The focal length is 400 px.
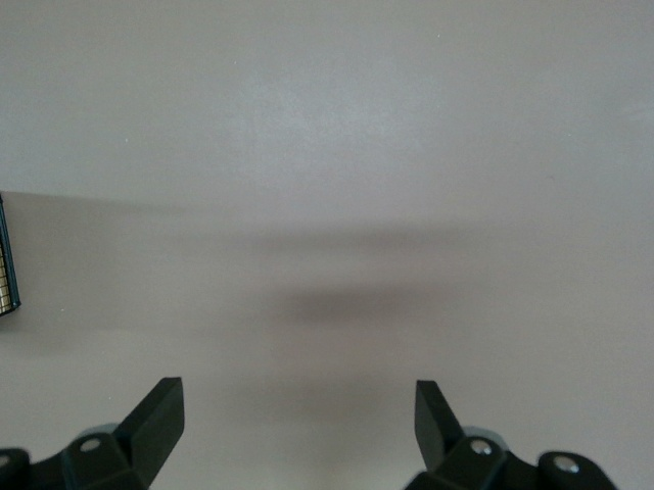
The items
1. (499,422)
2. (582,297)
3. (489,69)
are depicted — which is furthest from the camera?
(499,422)

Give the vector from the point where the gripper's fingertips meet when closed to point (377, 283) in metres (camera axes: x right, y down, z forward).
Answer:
(0.073, -0.012, 0.352)

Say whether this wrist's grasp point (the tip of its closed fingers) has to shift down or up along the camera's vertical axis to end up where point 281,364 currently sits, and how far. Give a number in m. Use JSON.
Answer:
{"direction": "down", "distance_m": 0.102}

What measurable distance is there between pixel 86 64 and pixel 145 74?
7.2 cm

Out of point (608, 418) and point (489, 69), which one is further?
point (608, 418)

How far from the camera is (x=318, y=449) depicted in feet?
1.84

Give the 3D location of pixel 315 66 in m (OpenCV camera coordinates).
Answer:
(-0.017, -0.214, 0.468)

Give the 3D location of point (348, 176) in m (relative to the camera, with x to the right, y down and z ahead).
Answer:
(0.024, -0.087, 0.491)

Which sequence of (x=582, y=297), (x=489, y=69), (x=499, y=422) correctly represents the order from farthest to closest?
(x=499, y=422)
(x=582, y=297)
(x=489, y=69)

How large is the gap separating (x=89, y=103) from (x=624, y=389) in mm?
796

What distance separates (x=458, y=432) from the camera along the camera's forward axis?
114 mm

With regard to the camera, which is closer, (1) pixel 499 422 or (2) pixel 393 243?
(2) pixel 393 243

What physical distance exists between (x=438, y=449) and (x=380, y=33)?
18.21 inches

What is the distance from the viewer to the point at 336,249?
508 mm

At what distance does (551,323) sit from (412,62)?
381 millimetres

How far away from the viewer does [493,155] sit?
48.5cm

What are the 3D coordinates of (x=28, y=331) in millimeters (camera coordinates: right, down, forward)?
(-410, 115, 533)

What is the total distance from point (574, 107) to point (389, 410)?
45.7 cm

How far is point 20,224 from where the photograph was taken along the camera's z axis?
0.51 meters

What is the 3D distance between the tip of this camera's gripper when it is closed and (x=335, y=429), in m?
0.44

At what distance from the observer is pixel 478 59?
46.4 cm

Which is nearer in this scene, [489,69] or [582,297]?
[489,69]

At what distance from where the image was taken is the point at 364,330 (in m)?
0.53

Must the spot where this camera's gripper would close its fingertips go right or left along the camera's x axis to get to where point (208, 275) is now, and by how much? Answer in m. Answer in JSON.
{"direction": "left", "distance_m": 0.147}

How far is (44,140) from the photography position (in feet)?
1.59

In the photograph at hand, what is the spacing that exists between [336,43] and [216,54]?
0.14 metres

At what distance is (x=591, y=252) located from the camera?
0.51 metres
